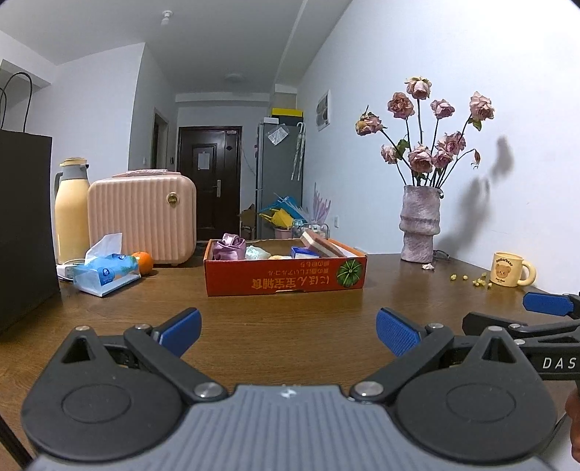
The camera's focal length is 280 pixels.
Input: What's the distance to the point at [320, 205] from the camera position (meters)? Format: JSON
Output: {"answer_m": 2.621}
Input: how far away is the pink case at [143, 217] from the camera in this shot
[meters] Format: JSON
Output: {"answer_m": 0.630}
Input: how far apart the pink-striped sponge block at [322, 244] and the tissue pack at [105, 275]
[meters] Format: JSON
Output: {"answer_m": 0.461}
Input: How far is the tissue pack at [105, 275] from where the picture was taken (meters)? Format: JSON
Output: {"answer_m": 0.441}
